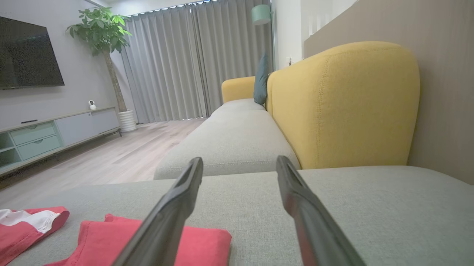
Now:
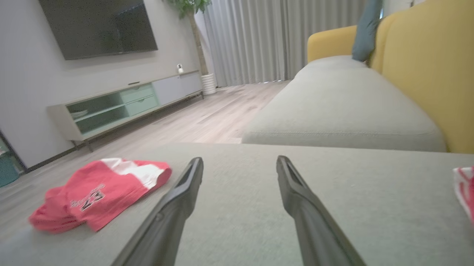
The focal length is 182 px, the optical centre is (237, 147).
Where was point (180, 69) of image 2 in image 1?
[93, 106]
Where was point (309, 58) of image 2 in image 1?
[224, 100]
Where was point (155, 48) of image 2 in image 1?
[61, 83]
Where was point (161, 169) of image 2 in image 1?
[57, 213]
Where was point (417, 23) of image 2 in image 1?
[282, 82]
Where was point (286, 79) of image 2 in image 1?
[207, 116]
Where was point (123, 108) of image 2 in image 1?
[12, 151]
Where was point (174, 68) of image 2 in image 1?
[84, 104]
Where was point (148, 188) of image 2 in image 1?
[42, 233]
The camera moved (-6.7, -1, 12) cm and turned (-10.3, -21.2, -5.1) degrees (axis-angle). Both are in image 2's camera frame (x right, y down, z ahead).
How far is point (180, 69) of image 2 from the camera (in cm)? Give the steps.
Match in image 1: (93, 106)
Lens distortion: small
Corrected for the turn = (93, 106) rotated by (10.3, 21.2, 5.1) degrees = (181, 72)
Shift in y = 72 - 69 = 3 px, too small to triangulate
Estimated depth ~ 306.5 cm
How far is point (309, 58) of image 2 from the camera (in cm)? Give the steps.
Match in image 1: (224, 100)
Lens distortion: small
Corrected for the turn = (224, 100) rotated by (10.3, 21.2, 5.1) degrees = (301, 61)
Shift in x = 301 - 309 = -8 px, too small to triangulate
Estimated depth ~ 252.5 cm
